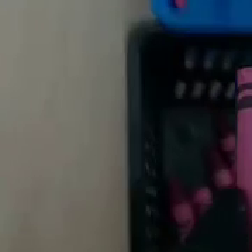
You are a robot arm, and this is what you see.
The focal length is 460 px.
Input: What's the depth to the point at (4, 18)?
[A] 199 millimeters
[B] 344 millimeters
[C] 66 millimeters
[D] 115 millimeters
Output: A
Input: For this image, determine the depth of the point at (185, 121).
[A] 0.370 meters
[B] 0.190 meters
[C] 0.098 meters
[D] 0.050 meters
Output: B
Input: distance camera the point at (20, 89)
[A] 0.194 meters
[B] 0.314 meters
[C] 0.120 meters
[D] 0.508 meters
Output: A
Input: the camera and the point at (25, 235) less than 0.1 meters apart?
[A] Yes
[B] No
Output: B
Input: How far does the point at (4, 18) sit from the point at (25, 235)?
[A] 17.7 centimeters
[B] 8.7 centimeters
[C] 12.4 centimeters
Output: B
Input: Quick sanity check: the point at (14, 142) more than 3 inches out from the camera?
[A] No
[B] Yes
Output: B
